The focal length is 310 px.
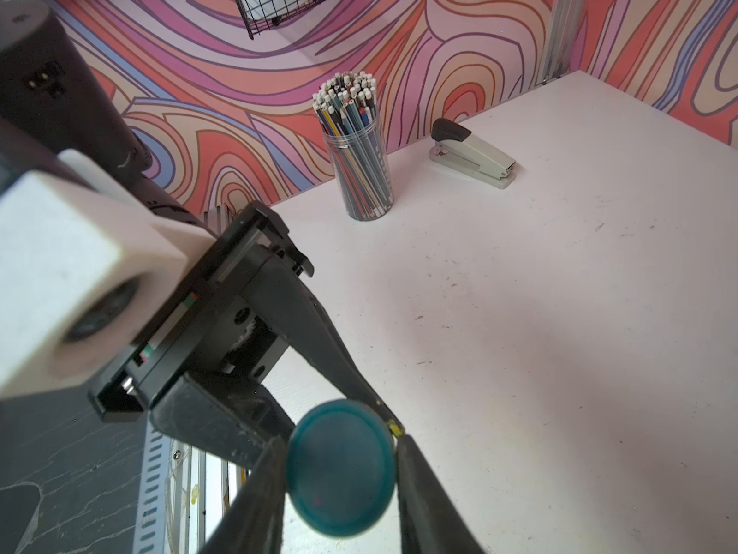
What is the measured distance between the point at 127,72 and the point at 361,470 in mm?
623

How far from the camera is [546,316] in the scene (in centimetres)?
37.6

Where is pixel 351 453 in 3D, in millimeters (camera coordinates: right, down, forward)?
(-6, 48, 91)

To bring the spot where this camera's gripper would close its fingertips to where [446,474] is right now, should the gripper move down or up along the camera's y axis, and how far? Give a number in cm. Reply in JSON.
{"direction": "down", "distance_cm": 13.0}

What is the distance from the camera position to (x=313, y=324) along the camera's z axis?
0.118 metres

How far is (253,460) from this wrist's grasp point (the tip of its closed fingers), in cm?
3.7

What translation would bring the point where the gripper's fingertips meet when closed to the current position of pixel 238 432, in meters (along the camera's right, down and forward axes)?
(-0.040, 0.002, 0.013)

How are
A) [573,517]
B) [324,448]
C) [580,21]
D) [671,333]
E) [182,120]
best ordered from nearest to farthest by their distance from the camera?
1. [324,448]
2. [573,517]
3. [671,333]
4. [182,120]
5. [580,21]

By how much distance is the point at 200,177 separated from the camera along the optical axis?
59.4cm

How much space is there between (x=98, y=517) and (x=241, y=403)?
1.351ft

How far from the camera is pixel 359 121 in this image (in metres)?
0.396

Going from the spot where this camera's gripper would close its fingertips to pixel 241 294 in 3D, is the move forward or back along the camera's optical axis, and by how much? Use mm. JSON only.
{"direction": "forward", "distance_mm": 26}

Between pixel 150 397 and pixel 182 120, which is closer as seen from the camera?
pixel 150 397

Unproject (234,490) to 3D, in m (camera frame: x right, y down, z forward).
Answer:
(-0.152, 0.222, 0.335)

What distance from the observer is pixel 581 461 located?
29.9 cm

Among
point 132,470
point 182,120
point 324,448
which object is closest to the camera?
point 324,448

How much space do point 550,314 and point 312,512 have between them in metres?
0.367

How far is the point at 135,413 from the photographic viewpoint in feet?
0.401

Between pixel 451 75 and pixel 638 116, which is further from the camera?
pixel 451 75

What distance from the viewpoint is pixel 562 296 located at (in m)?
0.386

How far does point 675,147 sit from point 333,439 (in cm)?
61.3

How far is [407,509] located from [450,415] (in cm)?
27.9

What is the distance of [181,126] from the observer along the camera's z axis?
52.2cm

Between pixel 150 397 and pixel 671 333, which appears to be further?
pixel 671 333

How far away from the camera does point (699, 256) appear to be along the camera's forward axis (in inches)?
15.01

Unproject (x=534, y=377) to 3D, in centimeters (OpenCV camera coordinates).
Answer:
(17.3, 9.9, 34.4)

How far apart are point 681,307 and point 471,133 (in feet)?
1.079
